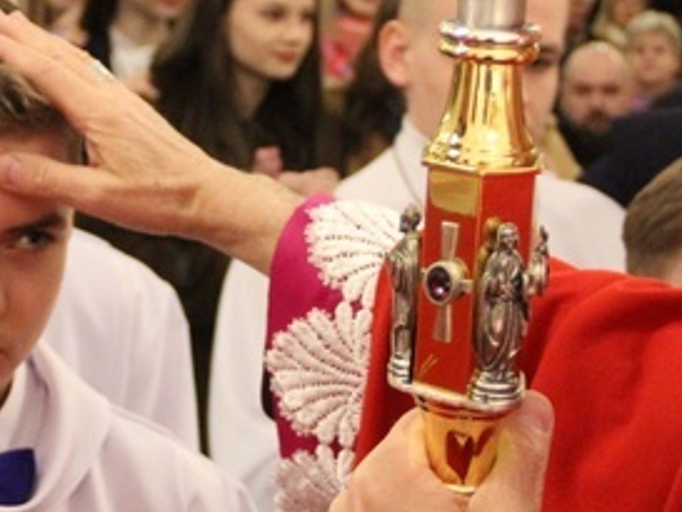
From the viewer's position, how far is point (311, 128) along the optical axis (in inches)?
210

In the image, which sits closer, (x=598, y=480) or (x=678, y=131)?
(x=598, y=480)

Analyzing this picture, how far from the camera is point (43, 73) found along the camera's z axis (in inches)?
88.0

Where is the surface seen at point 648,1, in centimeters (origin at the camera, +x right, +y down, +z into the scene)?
(150, -125, 984)

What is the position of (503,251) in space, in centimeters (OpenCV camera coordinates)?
(12, 0, 150)

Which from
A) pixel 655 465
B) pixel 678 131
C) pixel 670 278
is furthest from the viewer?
pixel 678 131

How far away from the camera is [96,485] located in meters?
2.50

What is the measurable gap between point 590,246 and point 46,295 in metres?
2.04

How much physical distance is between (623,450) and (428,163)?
1.41ft

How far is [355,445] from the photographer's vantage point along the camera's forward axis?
6.58ft

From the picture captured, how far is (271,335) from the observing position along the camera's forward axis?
2158 millimetres

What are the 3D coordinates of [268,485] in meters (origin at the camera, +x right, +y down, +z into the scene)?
(-0.13, 0.40, 3.46)

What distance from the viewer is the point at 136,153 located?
2214 mm

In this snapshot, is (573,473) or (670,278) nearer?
(573,473)

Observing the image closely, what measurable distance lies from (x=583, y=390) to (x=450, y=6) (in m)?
2.36

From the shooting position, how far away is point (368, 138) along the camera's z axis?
5310 mm

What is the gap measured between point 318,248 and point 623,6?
7575 mm

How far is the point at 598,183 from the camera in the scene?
4779mm

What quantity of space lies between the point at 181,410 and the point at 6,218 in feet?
3.22

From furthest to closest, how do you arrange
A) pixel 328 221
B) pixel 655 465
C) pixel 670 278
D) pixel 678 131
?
pixel 678 131
pixel 670 278
pixel 328 221
pixel 655 465

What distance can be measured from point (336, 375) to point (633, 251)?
1221 millimetres

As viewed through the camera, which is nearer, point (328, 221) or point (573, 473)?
point (573, 473)

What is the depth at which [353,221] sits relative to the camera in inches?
86.5
